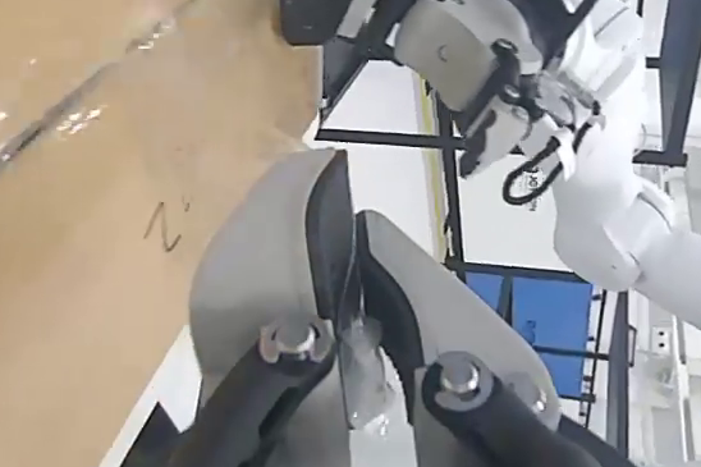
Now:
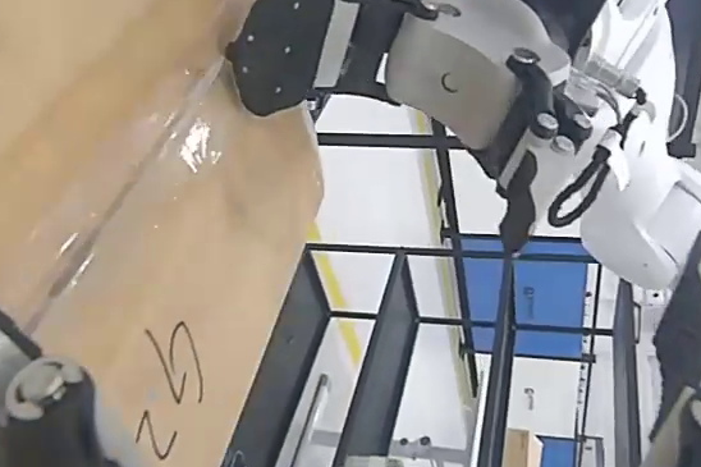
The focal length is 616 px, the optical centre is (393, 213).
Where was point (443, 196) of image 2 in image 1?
[450, 224]
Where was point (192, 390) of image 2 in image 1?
[183, 197]
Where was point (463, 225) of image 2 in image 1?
[467, 256]
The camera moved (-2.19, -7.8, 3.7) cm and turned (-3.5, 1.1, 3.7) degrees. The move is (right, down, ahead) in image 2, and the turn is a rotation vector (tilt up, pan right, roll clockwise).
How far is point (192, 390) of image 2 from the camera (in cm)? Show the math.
Same point in image 1: (183, 197)
Lens distortion: small
Without the rotation = (183, 197) rotated by (3.5, -1.1, -3.7) degrees = (167, 173)
Parallax in y = 173 - 390 = -217 px
Pixels from centre = 173 - 213 = -40 px
Depth = (focal length × move down - pixels from centre × move ahead) / parallax = (616 × (-7.8) - (-40) × 3.7) / (-217) = (-4804.8 - (-148)) / (-217) = -4656.8 / (-217) = 21.5 cm
